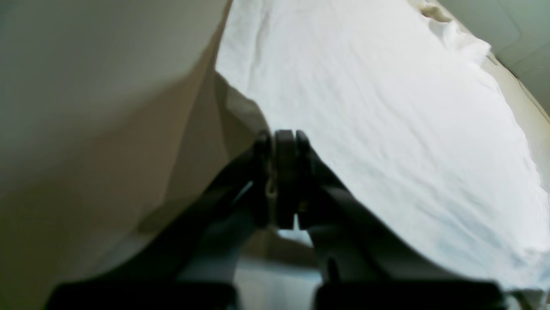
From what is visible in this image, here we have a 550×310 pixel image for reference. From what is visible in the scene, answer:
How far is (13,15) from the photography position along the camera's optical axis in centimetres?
13.7

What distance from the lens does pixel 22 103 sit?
0.124 meters

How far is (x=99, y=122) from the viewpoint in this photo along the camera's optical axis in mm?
137

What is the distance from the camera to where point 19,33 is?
13.5 cm

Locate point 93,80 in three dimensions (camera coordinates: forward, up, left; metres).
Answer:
(0.145, 0.048, 0.117)

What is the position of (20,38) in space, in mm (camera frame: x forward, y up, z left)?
(135, 71, 154)

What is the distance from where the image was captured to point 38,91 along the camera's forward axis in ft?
0.426

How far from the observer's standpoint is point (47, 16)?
0.481ft

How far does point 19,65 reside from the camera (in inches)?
5.11

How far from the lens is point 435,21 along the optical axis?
48.4 centimetres

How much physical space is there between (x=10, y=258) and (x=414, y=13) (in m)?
0.601

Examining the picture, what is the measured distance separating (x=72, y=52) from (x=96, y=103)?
0.040 m

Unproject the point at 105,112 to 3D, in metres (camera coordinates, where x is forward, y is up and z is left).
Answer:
(0.141, 0.027, 0.106)

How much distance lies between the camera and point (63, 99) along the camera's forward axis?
134 millimetres
